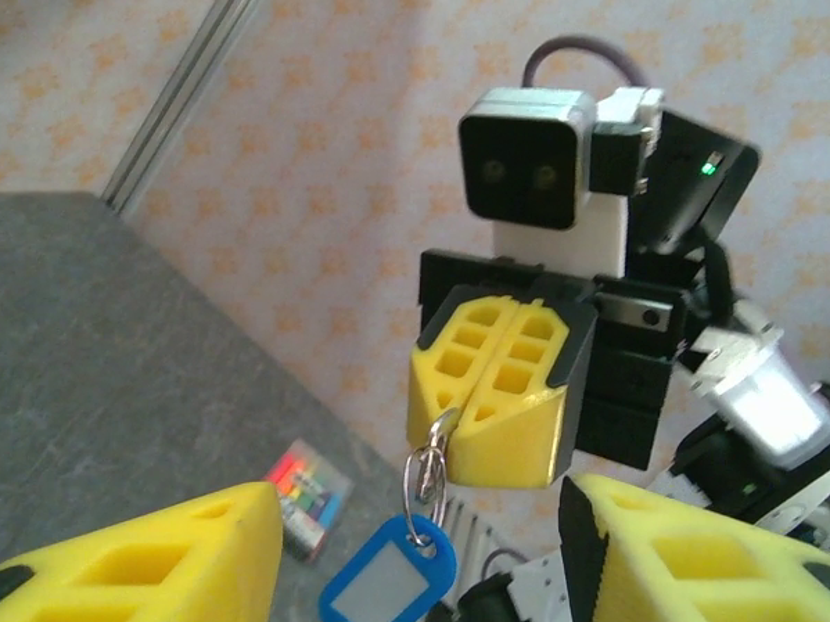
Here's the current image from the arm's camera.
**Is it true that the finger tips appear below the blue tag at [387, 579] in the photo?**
No.

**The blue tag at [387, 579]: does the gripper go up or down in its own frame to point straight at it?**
To aim directly at the blue tag at [387, 579], the end effector must shift, in its own frame, down.

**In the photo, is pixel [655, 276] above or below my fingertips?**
In the photo, pixel [655, 276] is above the fingertips.

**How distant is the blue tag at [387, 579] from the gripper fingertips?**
The fingertips are 4.8 centimetres from the blue tag at [387, 579].

